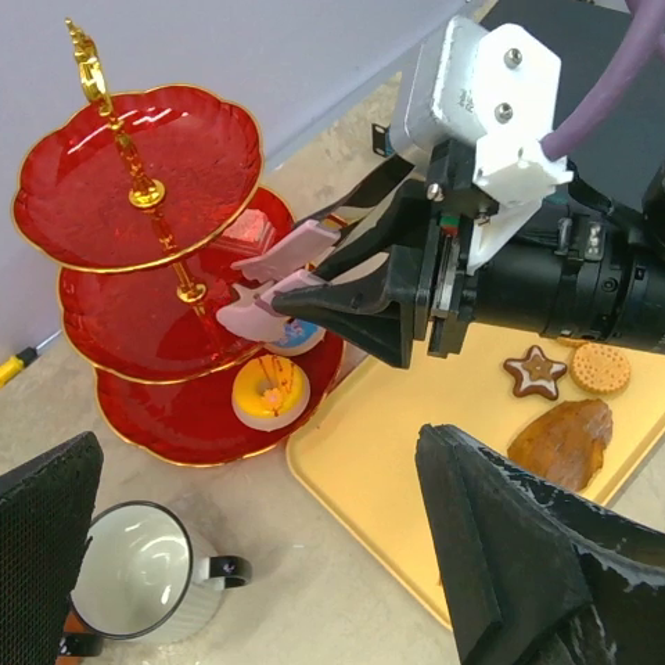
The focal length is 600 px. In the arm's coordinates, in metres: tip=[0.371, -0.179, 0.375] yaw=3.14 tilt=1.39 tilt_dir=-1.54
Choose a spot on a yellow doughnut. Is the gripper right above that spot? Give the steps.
Yellow doughnut: at (272, 388)
Going straight down, the gripper lands at: (361, 617)
Gap right in the picture ≈ -0.063 m
Gap up in the picture ≈ 0.176 m
Picture right, in the arm's axes = (cos(yaw), sin(yaw)) = (cos(3.14), sin(3.14)) = (-1.000, 0.002)
Picture up, in the arm's axes = (-sin(yaw), cos(yaw)) = (-0.002, -1.000)
Move = gap right * picture right + gap up * picture up = -0.063 * (-1.000, 0.002) + 0.176 * (-0.002, -1.000) = (0.063, -0.176) m
Goal = tip + move = (0.371, -0.179) + (0.063, -0.176) = (0.434, -0.355) m
Distance to move = sqrt(0.063^2 + (-0.176)^2) = 0.187 m
Lined up (within 0.02 m)? 0.187 >= 0.02, so no
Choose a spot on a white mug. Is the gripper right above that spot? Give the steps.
White mug: at (154, 575)
Going straight down, the gripper lands at: (361, 617)
Gap right in the picture ≈ -0.139 m
Gap up in the picture ≈ 0.022 m
Picture right, in the arm's axes = (cos(yaw), sin(yaw)) = (cos(3.14), sin(3.14)) = (-1.000, 0.002)
Picture up, in the arm's axes = (-sin(yaw), cos(yaw)) = (-0.002, -1.000)
Move = gap right * picture right + gap up * picture up = -0.139 * (-1.000, 0.002) + 0.022 * (-0.002, -1.000) = (0.139, -0.022) m
Goal = tip + move = (0.371, -0.179) + (0.139, -0.022) = (0.510, -0.201) m
Distance to move = sqrt(0.139^2 + (-0.022)^2) = 0.141 m
Lined up (within 0.02 m)? 0.141 >= 0.02, so no
